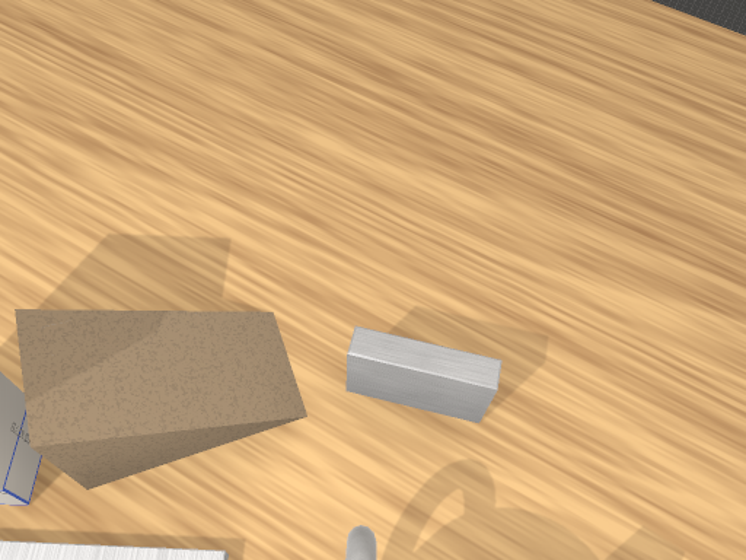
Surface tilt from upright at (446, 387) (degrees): 0
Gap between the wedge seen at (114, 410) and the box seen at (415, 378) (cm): 2.1
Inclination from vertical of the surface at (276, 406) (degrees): 58
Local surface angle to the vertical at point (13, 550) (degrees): 89
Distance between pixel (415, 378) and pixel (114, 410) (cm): 12.0
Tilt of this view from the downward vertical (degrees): 31
